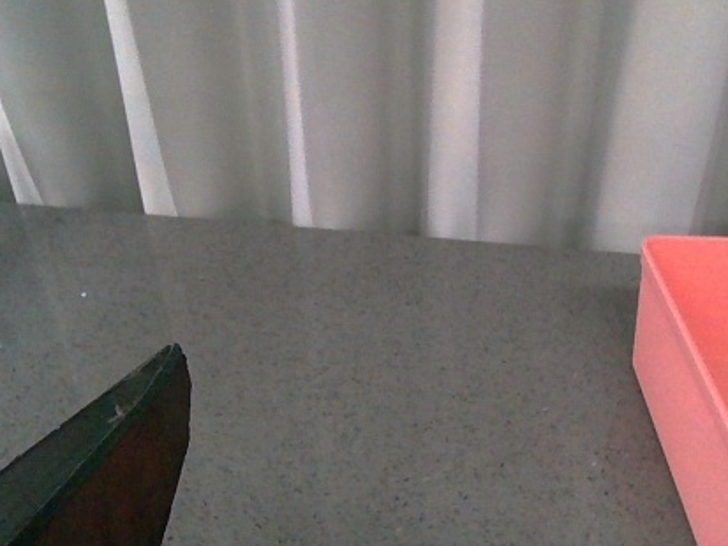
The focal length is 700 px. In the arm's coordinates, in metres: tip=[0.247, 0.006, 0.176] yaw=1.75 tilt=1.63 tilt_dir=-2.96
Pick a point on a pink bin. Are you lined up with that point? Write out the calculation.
Pink bin: pixel (714, 441)
Spot straight below the gripper: below the picture
Gap right in the picture ≈ 0.144 m
Gap up in the picture ≈ 0.188 m
Picture right, in the arm's axes = (cos(yaw), sin(yaw)) = (cos(1.75), sin(1.75)) = (-0.178, 0.984)
Picture up, in the arm's axes = (-sin(yaw), cos(yaw)) = (-0.984, -0.178)
Move = gap right × picture right + gap up × picture up = 0.144 × (-0.178, 0.984) + 0.188 × (-0.984, -0.178) = (-0.211, 0.108) m
Target = tip + move = (0.247, 0.006) + (-0.211, 0.108) = (0.036, 0.114) m
Length of the move = √((-0.211)² + 0.108²) = 0.237 m
Lined up (within 0.02 m)? 0.237 ≥ 0.02, so no
